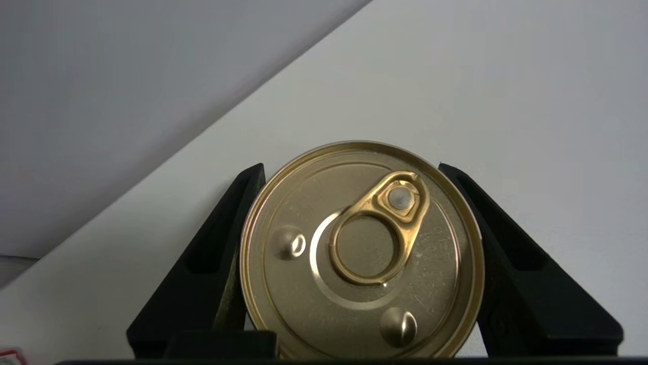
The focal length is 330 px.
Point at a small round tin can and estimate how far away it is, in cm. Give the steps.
Location: (362, 251)
Edge pixels: (238, 251), (482, 248)
Apparent size = sqrt((482 - 238)^2 + (251 - 248)^2) = 244 px
Real size ≈ 6.5 cm
Distance = focal length * real size / apparent size = 330 * 6.5 / 244 = 8.8 cm
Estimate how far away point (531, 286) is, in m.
0.074
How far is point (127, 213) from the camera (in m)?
0.139
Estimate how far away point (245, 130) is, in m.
0.152
